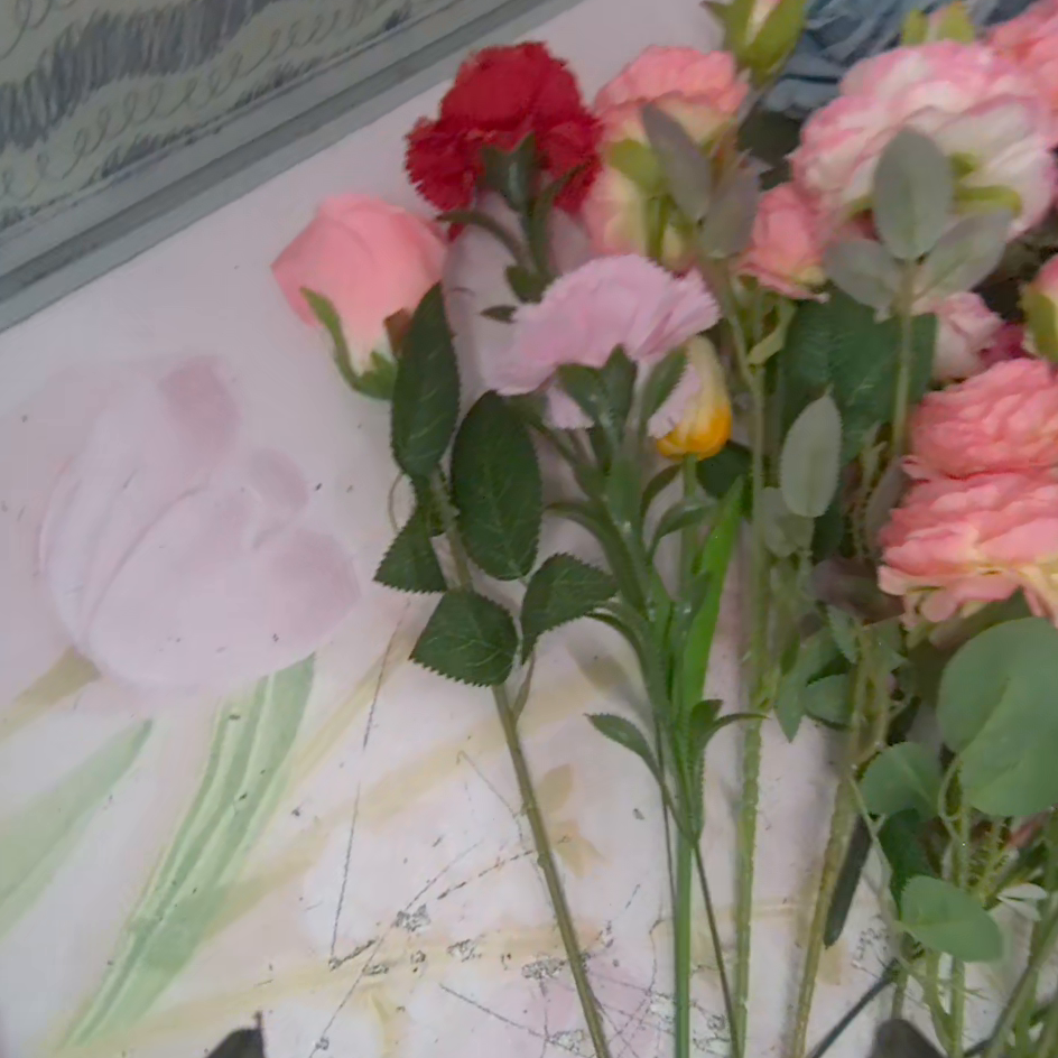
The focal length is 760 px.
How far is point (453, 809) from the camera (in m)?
0.266
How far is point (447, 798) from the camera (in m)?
0.266
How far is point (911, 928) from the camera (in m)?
0.256
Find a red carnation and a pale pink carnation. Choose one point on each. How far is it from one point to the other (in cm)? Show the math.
Red carnation: at (513, 96), depth ≈ 24.7 cm
Pale pink carnation: at (992, 536), depth ≈ 22.6 cm
Difference in the image plane ≈ 20.0 cm
Depth difference = 24.7 - 22.6 = 2.1 cm
Straight-line distance = sqrt(difference in the image plane^2 + depth difference^2) = sqrt(20.0^2 + 2.1^2) = 20.1 cm
